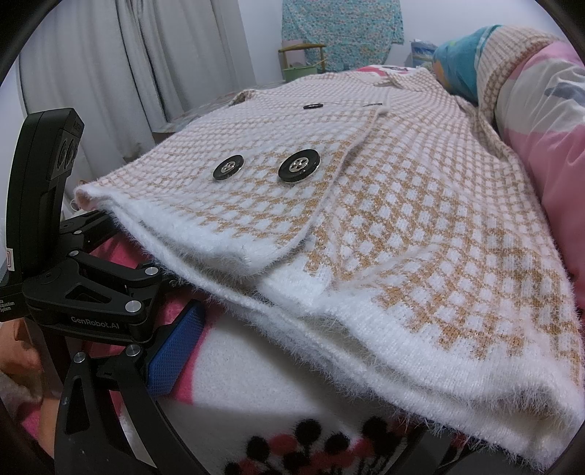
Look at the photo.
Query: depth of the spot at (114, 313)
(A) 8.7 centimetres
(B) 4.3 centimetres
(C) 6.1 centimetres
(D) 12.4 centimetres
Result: C
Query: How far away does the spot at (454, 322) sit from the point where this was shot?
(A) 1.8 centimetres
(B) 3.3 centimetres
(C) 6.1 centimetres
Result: C
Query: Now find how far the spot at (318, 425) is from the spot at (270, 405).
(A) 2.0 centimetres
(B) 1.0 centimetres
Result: A
